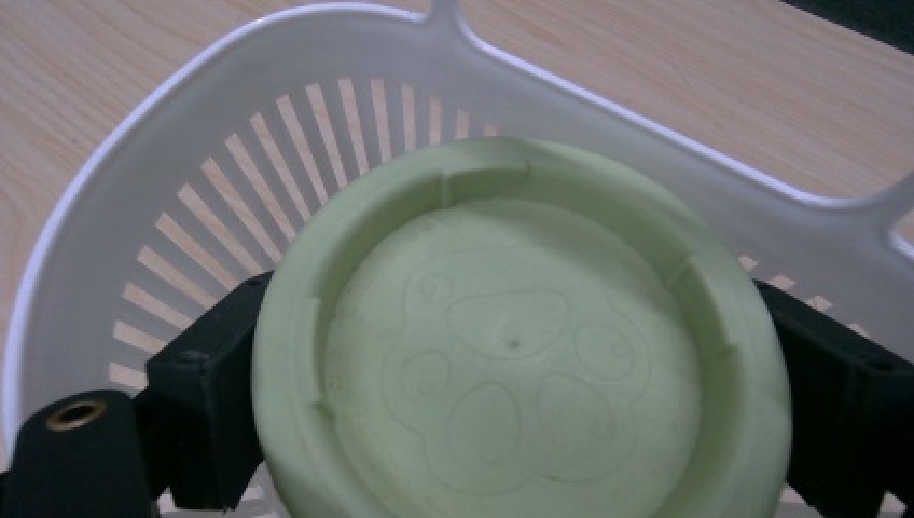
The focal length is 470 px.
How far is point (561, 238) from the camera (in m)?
0.09
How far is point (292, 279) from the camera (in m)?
0.07
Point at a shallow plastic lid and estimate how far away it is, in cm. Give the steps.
Pixel: (518, 363)
Endpoints: (257, 328), (772, 328)
Apparent size = 772 − 257 = 515 px
Real size ≈ 7.8 cm
Depth = focal length × real size ÷ apparent size = 470 × 7.8 ÷ 515 = 7.1 cm
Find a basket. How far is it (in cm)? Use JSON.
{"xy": [335, 87], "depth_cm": 11.9}
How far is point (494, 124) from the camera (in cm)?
11.1
